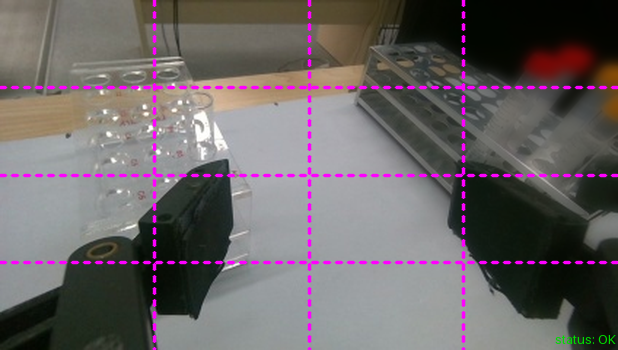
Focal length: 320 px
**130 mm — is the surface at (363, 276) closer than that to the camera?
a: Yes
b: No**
b

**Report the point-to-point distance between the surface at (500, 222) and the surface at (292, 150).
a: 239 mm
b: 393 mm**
a

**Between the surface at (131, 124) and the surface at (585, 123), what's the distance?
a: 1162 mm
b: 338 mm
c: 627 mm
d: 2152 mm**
b

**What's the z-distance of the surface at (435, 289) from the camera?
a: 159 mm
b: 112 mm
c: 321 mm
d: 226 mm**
d

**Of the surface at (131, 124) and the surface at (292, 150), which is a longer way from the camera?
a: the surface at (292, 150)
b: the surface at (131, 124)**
a

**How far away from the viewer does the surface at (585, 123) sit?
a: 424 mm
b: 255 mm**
b

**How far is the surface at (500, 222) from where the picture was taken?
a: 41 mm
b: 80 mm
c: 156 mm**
b

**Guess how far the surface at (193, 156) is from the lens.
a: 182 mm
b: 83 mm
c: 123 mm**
a

